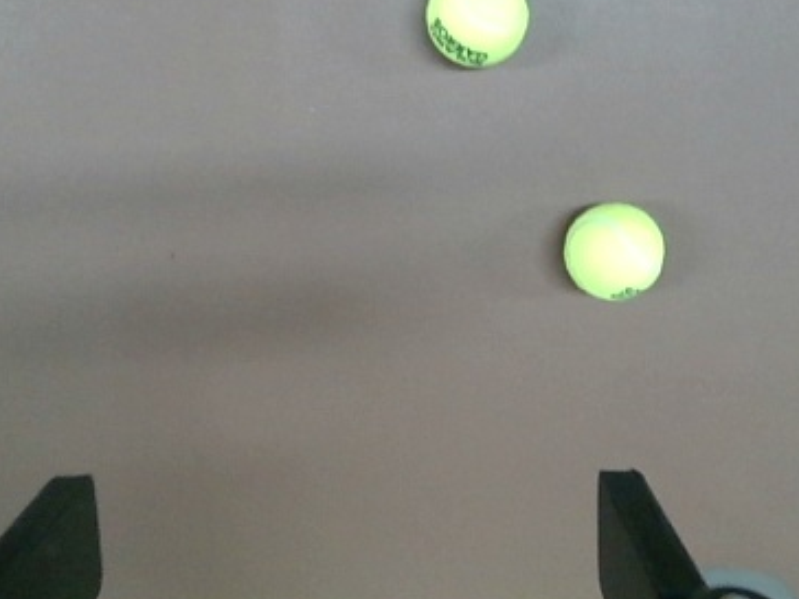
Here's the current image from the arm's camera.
State the distance between the gripper fingertips and the yellow-green tennis ball at pixel [475, 16]. Give it in centimeters. 42 cm in a straight line.
